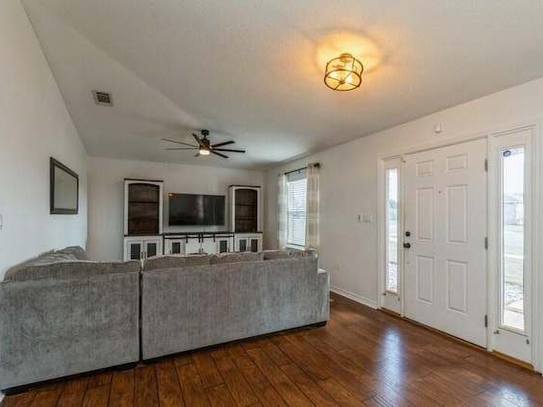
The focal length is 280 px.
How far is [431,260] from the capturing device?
10.5ft

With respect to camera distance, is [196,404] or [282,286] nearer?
[196,404]

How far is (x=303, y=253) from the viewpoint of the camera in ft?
10.5

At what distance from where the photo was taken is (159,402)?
1.93 meters

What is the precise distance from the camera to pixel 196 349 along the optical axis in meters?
2.64

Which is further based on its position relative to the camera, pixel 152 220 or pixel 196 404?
pixel 152 220

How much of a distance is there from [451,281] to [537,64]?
7.03ft

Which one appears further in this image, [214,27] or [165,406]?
[214,27]

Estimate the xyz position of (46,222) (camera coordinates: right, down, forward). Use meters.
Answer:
(-2.30, 0.19, 2.89)

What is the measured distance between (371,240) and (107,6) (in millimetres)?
3853

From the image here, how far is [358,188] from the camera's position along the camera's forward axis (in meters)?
4.21

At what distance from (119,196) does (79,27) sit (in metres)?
4.02

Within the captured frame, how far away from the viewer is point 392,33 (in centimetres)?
205

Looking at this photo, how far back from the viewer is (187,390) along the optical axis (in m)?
2.07

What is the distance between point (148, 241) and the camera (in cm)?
580

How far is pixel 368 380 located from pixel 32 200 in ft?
10.6

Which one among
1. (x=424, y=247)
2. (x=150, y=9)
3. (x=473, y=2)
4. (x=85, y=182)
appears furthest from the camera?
(x=85, y=182)

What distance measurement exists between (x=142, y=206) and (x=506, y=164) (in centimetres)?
602

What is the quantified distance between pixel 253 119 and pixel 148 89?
1387 millimetres

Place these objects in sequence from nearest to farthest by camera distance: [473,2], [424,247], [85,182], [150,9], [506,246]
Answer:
[473,2]
[150,9]
[506,246]
[424,247]
[85,182]

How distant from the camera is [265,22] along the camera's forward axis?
2.10m

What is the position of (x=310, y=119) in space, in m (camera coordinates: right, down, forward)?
(0.53, -1.14, 3.76)

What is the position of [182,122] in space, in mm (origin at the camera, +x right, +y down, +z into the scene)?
(-1377, -1249, 4317)
